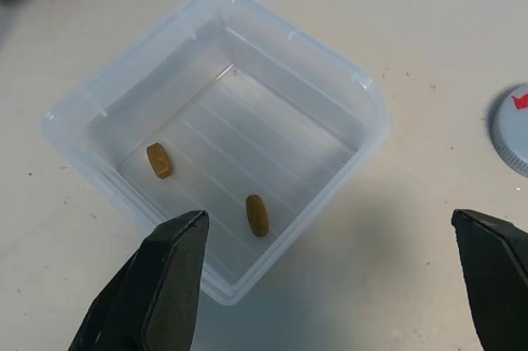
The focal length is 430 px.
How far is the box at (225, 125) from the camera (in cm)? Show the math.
Actual span: about 11.3 cm
Edge pixels: (139, 41), (316, 214)
Span in pixels = sqrt((316 - 139)^2 + (214 - 41)^2) = 248 px
Depth = focal length * actual span / span in pixels = 430 * 11.3 / 248 = 19.6 cm
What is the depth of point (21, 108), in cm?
24.6
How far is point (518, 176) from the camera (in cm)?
20.4
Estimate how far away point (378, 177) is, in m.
0.210
